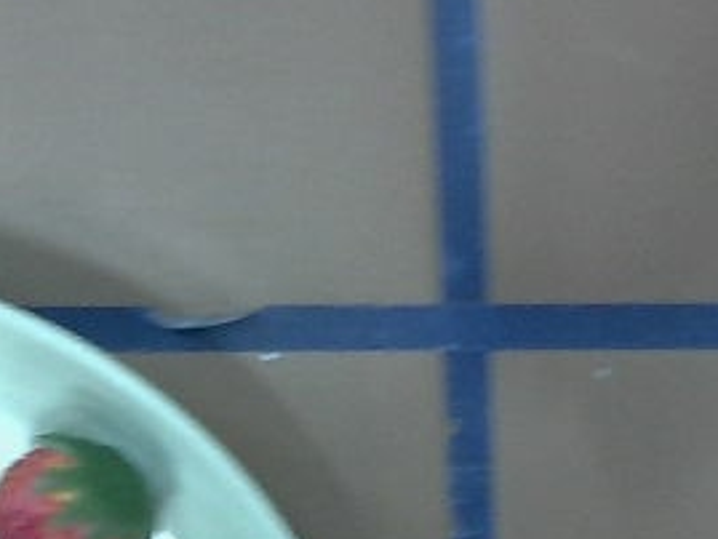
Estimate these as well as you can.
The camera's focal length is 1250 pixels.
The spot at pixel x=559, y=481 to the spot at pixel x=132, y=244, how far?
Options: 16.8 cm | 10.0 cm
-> 10.0 cm
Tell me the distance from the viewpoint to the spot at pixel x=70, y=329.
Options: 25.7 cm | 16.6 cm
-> 25.7 cm
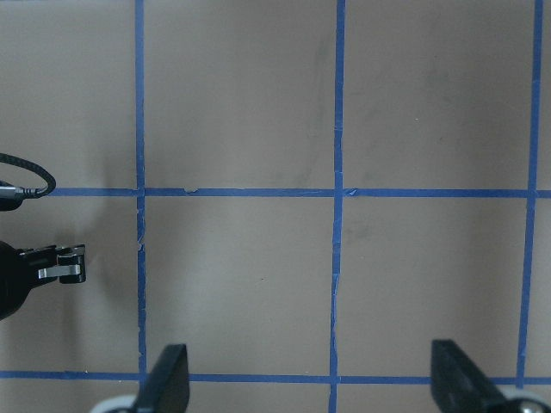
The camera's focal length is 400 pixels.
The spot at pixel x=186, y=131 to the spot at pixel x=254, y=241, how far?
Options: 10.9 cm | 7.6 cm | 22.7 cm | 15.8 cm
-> 15.8 cm
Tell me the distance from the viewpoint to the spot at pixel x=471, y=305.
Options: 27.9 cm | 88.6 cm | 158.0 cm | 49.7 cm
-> 49.7 cm
